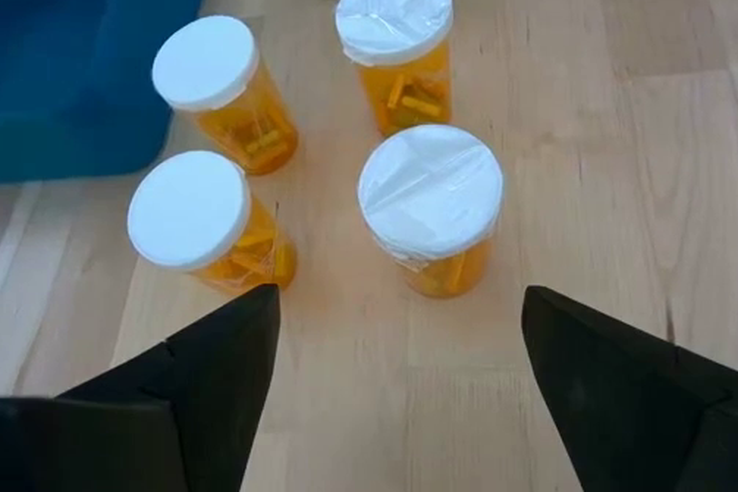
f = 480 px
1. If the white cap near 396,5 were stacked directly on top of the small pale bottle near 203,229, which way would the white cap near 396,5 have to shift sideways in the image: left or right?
left
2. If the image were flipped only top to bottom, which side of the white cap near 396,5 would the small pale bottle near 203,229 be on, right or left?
left
